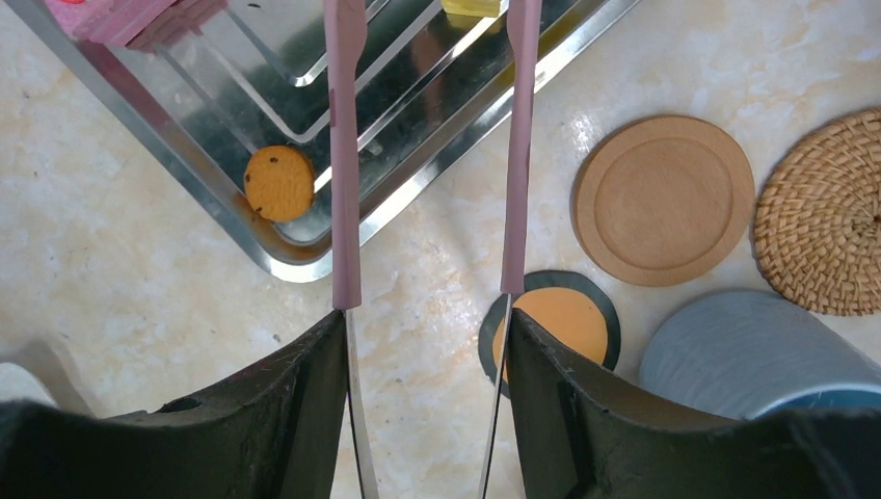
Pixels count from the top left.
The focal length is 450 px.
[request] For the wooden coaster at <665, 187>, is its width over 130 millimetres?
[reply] no
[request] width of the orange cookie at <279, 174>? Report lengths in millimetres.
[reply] About 40 millimetres across.
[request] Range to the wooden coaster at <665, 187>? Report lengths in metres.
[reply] I'd estimate 0.232 metres.
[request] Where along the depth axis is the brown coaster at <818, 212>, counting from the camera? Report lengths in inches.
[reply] Depth: 8.9 inches.
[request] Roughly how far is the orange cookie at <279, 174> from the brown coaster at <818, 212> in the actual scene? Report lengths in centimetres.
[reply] Estimated: 28.5 centimetres.
